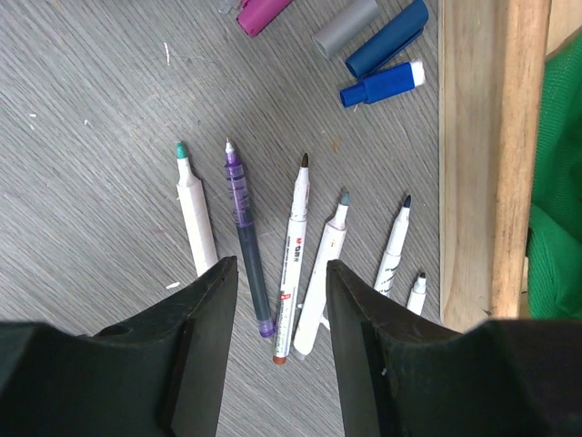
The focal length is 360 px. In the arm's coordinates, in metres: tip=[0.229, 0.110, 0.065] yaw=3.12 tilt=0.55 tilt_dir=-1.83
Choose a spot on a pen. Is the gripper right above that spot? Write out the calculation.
Pen: pixel (235, 173)
Where the gripper would land: (268, 221)
Offset right in the picture ≈ -0.017 m
Offset up in the picture ≈ 0.031 m
Picture right, in the arm's axes = (cos(yaw), sin(yaw)) = (cos(3.12), sin(3.12)) = (-1.000, 0.022)
Picture up, in the arm's axes = (-sin(yaw), cos(yaw)) = (-0.022, -1.000)
Move = offset right × picture right + offset up × picture up = -0.017 × (-1.000, 0.022) + 0.031 × (-0.022, -1.000) = (0.016, -0.031) m
New position = tip + move = (0.229, 0.110) + (0.016, -0.031) = (0.245, 0.079) m
Length of the move = √(0.016² + (-0.031)²) = 0.035 m
Lined up (within 0.02 m)? 0.035 ≥ 0.02, so no
